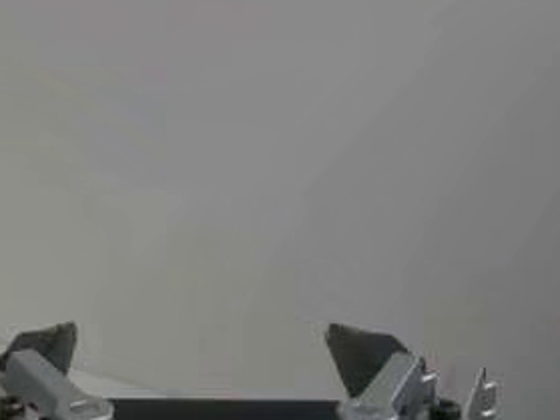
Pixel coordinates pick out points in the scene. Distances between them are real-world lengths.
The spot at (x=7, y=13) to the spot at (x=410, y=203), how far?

A straight line from the spot at (x=7, y=13) to the spot at (x=410, y=203) would be 371 millimetres long.

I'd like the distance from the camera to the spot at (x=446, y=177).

The image puts the spot at (x=446, y=177) at a depth of 547 millimetres.

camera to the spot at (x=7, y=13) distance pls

The spot at (x=7, y=13) sits 523 millimetres from the camera.

